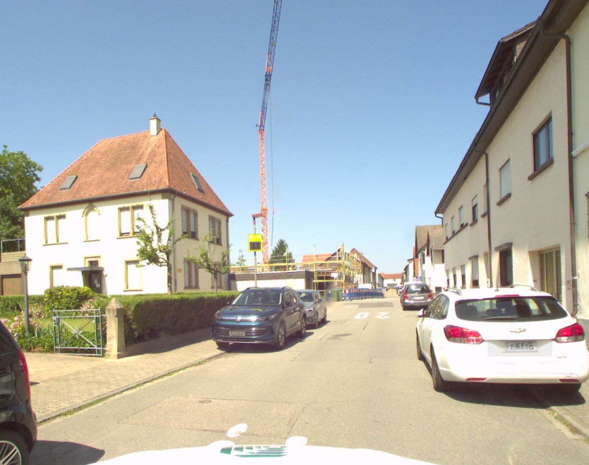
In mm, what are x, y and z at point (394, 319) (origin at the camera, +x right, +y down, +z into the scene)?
(4422, 3958, 18800)

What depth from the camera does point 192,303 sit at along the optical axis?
1186cm

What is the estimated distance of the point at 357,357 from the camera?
8983 mm

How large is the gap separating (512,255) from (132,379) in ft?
42.3

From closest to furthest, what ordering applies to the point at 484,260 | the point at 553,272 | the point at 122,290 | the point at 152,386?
1. the point at 152,386
2. the point at 553,272
3. the point at 484,260
4. the point at 122,290

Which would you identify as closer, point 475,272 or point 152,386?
point 152,386

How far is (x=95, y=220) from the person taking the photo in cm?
2634

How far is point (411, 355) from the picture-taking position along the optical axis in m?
9.34

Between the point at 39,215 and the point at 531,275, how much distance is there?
2890 centimetres

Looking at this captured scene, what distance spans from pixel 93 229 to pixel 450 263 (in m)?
25.3

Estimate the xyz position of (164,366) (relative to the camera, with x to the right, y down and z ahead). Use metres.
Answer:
(-2.75, 2.75, 7.99)

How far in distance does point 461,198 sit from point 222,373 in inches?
860

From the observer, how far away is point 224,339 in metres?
10.1

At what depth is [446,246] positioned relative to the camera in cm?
3358

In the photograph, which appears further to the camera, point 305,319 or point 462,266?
point 462,266

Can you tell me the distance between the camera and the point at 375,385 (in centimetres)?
634

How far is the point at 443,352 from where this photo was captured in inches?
221

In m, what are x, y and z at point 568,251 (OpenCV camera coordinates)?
(6.25, 0.52, 10.32)

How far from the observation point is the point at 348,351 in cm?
984

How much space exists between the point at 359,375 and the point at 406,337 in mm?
5880

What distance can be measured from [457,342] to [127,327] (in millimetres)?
7311

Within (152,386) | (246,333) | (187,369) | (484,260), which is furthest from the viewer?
(484,260)

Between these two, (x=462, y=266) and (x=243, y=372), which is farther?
(x=462, y=266)
